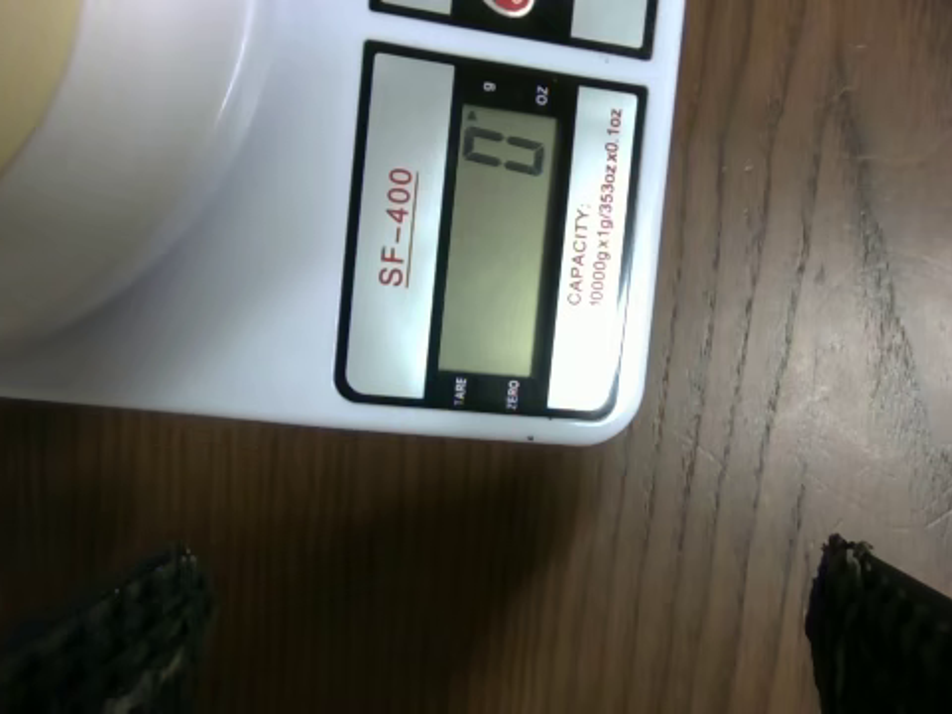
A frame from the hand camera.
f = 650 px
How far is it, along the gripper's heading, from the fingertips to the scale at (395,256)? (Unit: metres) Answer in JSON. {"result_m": 0.050}
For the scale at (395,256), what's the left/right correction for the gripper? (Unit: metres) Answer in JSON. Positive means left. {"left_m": 0.023}
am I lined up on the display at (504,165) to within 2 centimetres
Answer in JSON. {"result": false}
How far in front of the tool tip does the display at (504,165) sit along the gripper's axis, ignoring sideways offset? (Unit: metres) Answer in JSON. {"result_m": 0.060}
